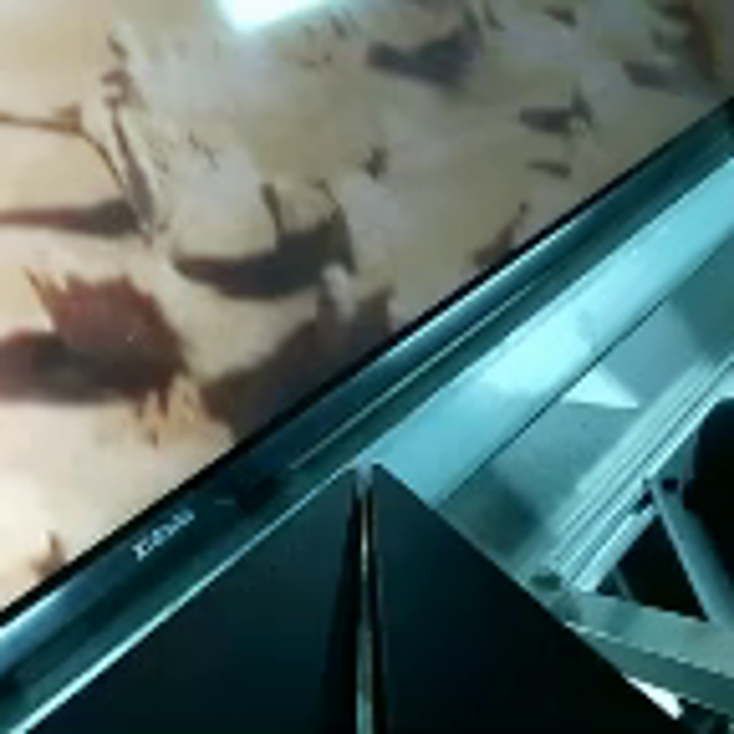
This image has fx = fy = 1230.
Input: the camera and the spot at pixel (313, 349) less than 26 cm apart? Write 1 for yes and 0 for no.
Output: 0
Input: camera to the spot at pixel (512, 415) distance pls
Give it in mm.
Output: 570 mm
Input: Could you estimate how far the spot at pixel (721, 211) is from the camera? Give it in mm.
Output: 737 mm
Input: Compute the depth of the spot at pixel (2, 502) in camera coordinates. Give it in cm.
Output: 41 cm
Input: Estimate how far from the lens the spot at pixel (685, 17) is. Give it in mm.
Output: 768 mm
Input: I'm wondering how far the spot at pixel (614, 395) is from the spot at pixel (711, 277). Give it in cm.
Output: 14 cm
